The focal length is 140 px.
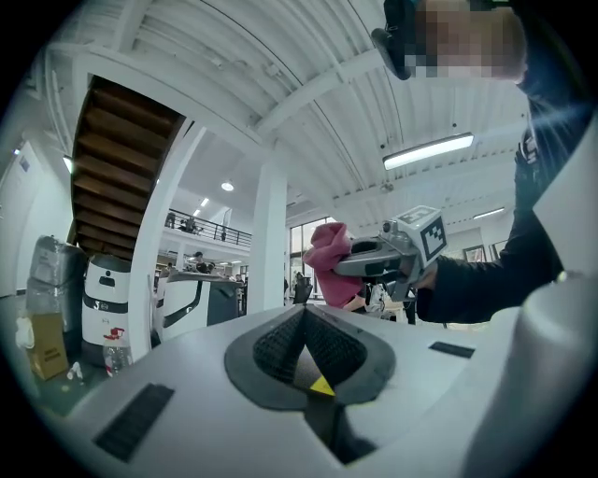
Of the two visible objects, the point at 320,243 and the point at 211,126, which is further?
the point at 211,126

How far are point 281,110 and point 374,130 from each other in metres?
1.106

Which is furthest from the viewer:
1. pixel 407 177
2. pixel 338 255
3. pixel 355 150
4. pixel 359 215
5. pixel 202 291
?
pixel 359 215

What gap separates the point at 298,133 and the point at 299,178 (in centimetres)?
61.3

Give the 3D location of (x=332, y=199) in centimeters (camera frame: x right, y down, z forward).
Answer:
(61.1, -71.7, 276.9)

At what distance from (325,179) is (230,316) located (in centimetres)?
235.9

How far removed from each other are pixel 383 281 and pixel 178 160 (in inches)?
57.64

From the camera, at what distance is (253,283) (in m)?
1.148

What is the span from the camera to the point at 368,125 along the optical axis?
131.2cm

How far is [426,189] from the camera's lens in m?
2.335

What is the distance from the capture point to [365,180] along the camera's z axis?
227.2 cm

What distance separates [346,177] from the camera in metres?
2.246

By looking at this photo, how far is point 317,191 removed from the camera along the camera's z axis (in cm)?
228.5

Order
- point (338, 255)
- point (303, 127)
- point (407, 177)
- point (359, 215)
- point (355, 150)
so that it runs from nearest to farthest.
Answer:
point (338, 255) < point (303, 127) < point (355, 150) < point (407, 177) < point (359, 215)

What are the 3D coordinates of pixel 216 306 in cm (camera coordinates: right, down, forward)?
(-78.9, 66.7, 110.4)

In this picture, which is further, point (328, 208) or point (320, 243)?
point (328, 208)

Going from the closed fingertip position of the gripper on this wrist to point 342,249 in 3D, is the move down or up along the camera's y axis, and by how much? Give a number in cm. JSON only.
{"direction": "up", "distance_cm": 3.4}

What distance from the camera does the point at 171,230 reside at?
4.450 m

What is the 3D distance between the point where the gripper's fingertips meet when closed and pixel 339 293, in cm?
11.2

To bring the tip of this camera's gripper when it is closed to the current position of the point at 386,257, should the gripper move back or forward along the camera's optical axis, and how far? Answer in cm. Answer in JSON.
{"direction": "forward", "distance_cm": 7.7}

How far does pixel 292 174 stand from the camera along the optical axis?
1.819m

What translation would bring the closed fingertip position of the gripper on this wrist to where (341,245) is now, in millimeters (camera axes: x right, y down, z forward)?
(43, -40, 68)

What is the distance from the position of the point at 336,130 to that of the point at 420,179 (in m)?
1.667

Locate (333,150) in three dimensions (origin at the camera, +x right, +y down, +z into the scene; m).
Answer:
(0.425, -1.146, 1.735)

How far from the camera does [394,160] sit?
1357mm

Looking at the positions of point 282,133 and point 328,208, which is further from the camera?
point 328,208

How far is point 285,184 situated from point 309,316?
159.1 cm
